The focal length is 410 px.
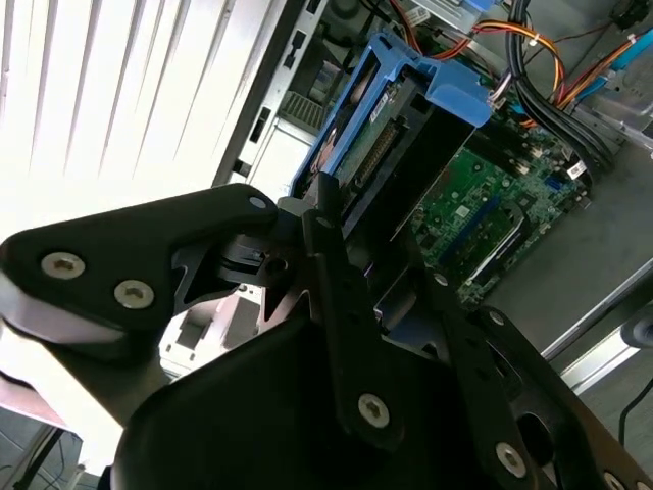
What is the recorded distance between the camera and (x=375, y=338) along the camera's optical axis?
8.1cm

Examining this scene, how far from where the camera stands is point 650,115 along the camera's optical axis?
284mm

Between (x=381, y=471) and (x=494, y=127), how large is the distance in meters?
0.415

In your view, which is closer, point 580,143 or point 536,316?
point 580,143

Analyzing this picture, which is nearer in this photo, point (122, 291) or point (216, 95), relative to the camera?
point (122, 291)

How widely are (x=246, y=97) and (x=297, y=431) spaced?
0.802 feet

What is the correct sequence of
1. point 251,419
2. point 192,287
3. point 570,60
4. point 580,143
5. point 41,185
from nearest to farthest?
1. point 251,419
2. point 192,287
3. point 580,143
4. point 570,60
5. point 41,185

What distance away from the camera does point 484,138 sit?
1.377 ft

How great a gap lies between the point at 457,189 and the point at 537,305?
0.501 ft

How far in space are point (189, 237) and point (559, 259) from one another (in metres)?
0.454

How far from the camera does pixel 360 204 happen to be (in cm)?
13.6

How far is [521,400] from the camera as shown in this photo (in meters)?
0.099

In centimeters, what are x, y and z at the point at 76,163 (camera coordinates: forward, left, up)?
(48.2, 30.0, 9.5)

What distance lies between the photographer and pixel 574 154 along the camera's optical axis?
36.3 cm

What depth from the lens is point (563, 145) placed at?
42.1cm

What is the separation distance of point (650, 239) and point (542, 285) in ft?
0.386

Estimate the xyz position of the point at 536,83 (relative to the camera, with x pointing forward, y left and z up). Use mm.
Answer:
(407, -215, 162)

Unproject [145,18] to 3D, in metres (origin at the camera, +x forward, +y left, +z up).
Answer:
(0.398, 0.179, 0.223)

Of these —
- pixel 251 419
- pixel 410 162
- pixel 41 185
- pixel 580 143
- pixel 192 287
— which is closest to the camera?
pixel 251 419

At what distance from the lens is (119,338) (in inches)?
2.57

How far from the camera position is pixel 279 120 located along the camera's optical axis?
0.939 ft

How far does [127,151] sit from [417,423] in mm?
491

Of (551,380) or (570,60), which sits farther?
(570,60)
